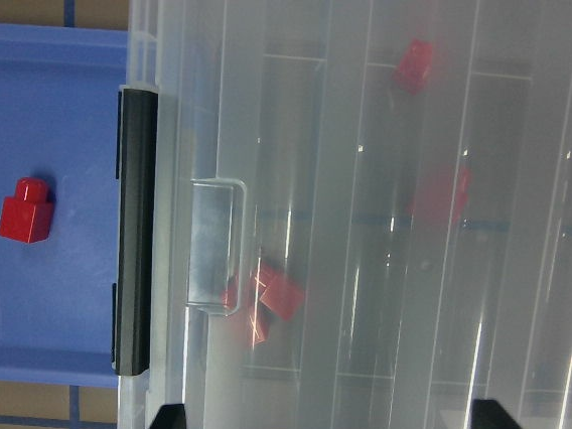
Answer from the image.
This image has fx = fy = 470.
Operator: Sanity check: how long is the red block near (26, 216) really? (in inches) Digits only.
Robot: 2.3
